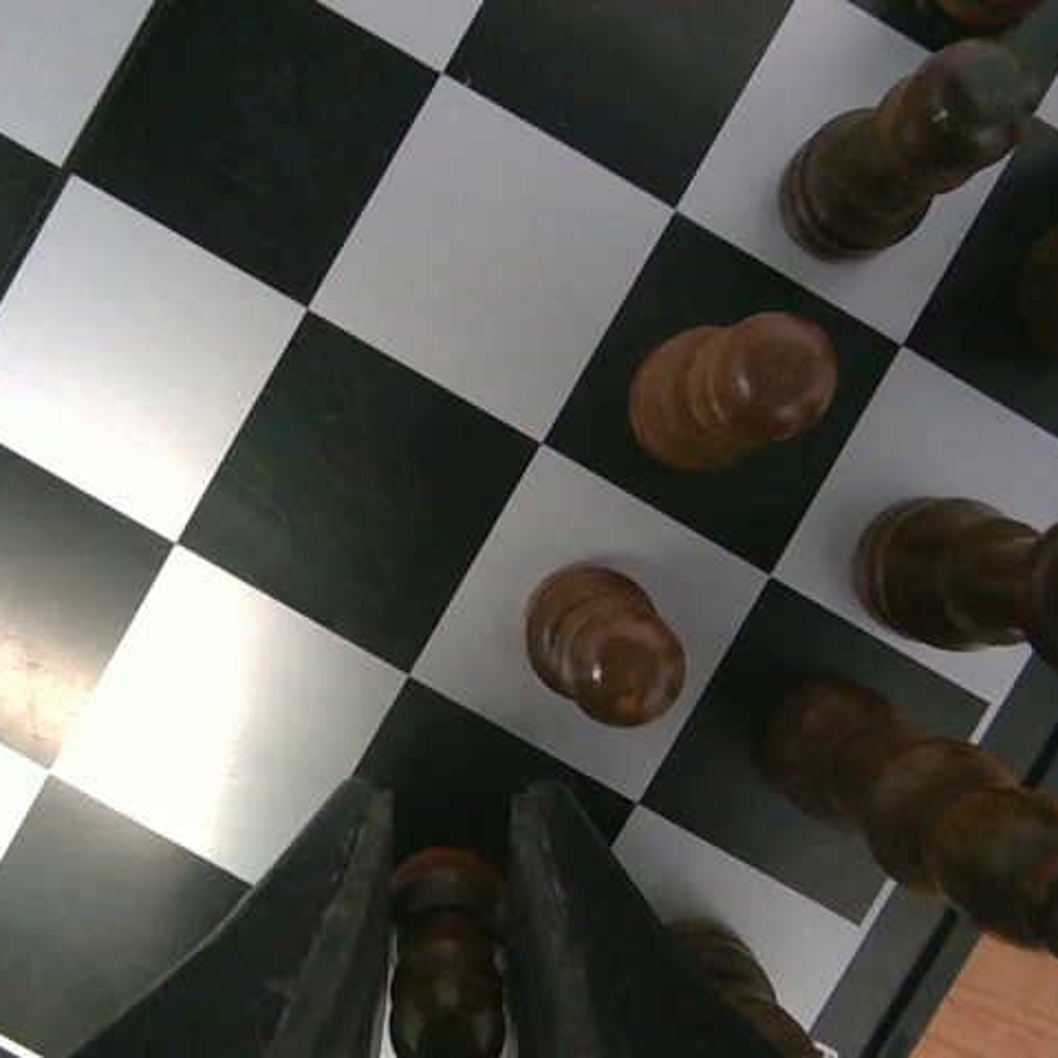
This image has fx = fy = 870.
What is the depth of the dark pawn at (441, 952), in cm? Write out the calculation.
Physical span ≈ 1.0 cm
Opposite edges: (397, 952), (497, 952)
Span in the image = 497 - 397 = 100 px
Depth = focal length × physical span / span in the image = 870 × 1.0 / 100 = 8.7 cm
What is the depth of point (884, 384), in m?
0.102
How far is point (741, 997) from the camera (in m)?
0.089
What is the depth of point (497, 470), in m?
0.102
